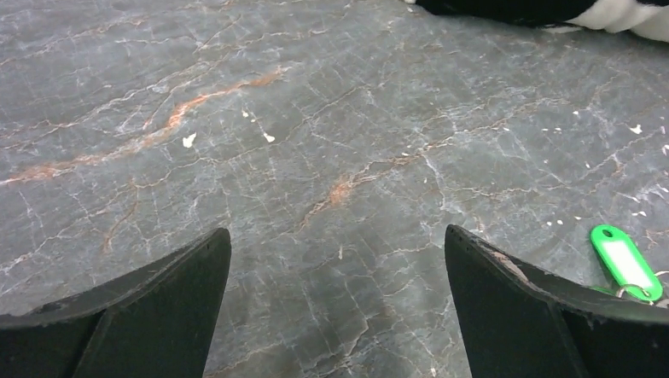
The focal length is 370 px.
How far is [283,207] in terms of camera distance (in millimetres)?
205

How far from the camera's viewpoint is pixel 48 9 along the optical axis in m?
0.265

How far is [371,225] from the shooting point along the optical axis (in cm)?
20.5

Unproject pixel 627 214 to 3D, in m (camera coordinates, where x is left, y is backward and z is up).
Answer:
(-0.185, -0.226, -0.016)

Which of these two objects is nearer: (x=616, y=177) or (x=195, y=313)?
(x=195, y=313)

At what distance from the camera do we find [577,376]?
0.216ft

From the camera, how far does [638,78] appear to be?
11.64 inches

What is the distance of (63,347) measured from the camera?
6.0 cm

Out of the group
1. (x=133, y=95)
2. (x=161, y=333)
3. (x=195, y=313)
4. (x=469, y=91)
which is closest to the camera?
(x=161, y=333)

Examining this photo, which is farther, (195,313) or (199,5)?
(199,5)

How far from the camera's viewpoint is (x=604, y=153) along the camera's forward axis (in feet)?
0.820

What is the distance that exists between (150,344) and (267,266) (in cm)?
10.1

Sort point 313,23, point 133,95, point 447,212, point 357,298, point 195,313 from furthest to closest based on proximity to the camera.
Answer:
point 313,23 → point 133,95 → point 447,212 → point 357,298 → point 195,313

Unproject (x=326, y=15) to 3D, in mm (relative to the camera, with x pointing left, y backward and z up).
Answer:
(6, -294, 138)

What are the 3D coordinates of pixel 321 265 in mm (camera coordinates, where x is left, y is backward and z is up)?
(7, -191, -40)

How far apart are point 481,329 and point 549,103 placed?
0.223 m

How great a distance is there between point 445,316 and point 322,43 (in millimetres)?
207

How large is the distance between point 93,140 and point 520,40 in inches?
12.71

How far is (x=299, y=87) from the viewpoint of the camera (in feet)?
0.826

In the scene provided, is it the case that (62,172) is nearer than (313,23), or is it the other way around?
(62,172)

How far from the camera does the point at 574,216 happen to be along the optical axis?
0.222 m

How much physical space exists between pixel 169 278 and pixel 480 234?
170 mm
